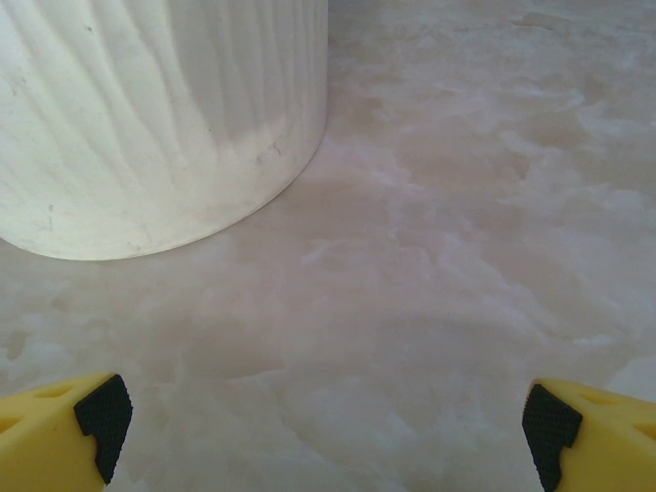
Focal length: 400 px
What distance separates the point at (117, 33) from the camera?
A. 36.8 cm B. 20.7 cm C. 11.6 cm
C. 11.6 cm
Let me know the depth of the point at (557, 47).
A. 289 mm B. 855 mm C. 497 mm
A. 289 mm
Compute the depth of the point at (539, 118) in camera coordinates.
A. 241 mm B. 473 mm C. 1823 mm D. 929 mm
A. 241 mm
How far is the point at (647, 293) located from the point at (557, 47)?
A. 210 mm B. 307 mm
A. 210 mm
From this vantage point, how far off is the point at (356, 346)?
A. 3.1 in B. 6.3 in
B. 6.3 in
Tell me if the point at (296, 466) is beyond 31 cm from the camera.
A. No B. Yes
A. No
